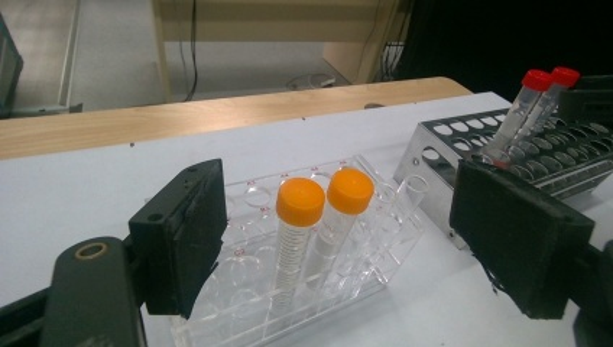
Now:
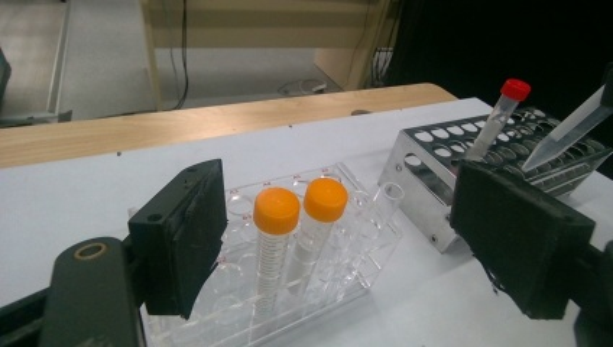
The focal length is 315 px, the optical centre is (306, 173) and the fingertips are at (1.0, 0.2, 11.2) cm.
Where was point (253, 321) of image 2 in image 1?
[269, 316]
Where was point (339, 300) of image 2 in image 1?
[354, 295]
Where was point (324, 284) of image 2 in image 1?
[342, 279]
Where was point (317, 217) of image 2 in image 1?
[341, 209]
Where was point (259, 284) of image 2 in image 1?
[278, 277]
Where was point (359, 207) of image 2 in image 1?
[381, 200]
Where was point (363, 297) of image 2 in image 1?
[380, 292]
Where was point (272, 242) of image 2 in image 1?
[294, 234]
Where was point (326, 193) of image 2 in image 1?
[351, 184]
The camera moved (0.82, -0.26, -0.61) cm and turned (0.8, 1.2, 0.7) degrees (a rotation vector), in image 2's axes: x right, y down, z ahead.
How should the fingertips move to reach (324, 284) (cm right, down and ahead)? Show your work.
Same point in image 1: (342, 279)
Lens distortion: small
Without the rotation = (342, 279) rotated by (-0.8, -1.2, -0.7) degrees = (337, 283)
Disparity in x = 337 - 324 = 13 px
Pixels from centre = 337 - 306 = 31 px
Depth = (focal length · move right - pixels from centre · move ahead) / disparity = (315 · 0.82 - 31 · (-0.61)) / 13 = (258.3 - (-18.91)) / 13 = 277.21 / 13 = 21.3 cm
Right of the camera = (x - centre x) · depth / focal length = (324 - 306) · 21.3 / 315 = 1.2 cm
Down from the camera = (y - centre y) · depth / focal length = (284 - 173) · 21.3 / 315 = 7.5 cm
Offset = (right, down, depth) - fingertips = (1.2, 7.5, 21.3) - (1.0, 0.2, 11.2) = (0.2, 7.3, 10.1) cm
Is that point where the fingertips would close? no
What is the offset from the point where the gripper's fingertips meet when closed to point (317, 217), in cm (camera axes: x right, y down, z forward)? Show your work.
Same point in image 1: (341, 209)
Lens distortion: small
Without the rotation = (341, 209) rotated by (-0.8, -1.2, -0.7) degrees = (335, 213)
Disparity in x = 335 - 317 = 18 px
Pixels from centre = 335 - 306 = 29 px
Depth = (focal length · move right - pixels from centre · move ahead) / disparity = (315 · 0.82 - 29 · (-0.61)) / 18 = (258.3 - (-17.69)) / 18 = 275.99 / 18 = 15.3 cm
Right of the camera = (x - centre x) · depth / focal length = (317 - 306) · 15.3 / 315 = 0.5 cm
Down from the camera = (y - centre y) · depth / focal length = (217 - 173) · 15.3 / 315 = 2.1 cm
Offset = (right, down, depth) - fingertips = (0.5, 2.1, 15.3) - (1.0, 0.2, 11.2) = (-0.5, 1.9, 4.1) cm
Is that point where the fingertips would close? no
